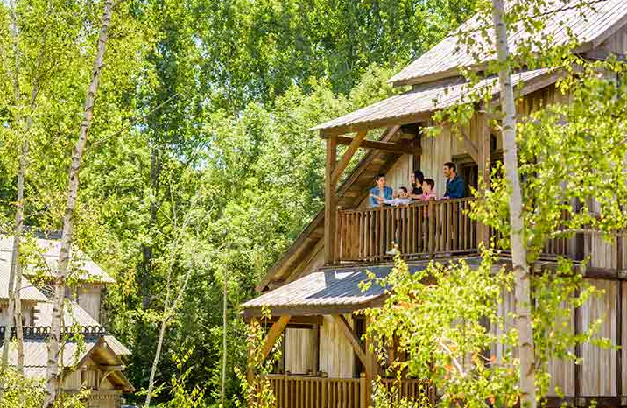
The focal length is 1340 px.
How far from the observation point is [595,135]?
12899mm

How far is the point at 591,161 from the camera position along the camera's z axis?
1287 cm

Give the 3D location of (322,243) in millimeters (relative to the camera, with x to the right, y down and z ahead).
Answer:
(186, 808, 27180)

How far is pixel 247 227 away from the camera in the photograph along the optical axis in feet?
149

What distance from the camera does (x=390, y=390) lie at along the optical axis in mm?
21550

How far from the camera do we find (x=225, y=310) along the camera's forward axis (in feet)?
147

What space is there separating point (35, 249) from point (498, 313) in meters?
7.74

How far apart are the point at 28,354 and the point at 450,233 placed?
65.3ft

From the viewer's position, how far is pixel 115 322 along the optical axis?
5596 centimetres

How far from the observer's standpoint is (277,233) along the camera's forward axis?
44.9 meters

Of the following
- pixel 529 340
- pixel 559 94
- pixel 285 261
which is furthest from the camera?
pixel 285 261

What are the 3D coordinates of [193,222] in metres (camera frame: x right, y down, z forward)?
(-4.45, 0.70, 49.93)

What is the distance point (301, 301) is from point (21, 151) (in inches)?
240

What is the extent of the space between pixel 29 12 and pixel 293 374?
8637 millimetres

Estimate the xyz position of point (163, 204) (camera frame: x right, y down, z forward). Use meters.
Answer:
(-6.16, 0.02, 55.11)

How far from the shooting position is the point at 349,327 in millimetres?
22708

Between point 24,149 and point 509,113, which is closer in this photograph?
point 509,113

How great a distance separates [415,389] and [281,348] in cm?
603

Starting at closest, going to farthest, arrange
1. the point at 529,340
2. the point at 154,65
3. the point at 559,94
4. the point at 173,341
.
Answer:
the point at 529,340 < the point at 559,94 < the point at 173,341 < the point at 154,65

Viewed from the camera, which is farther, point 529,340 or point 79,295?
point 79,295

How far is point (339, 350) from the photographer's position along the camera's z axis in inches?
1028

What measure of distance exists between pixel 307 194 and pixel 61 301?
22481 millimetres

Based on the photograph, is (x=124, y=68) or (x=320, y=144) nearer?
(x=124, y=68)
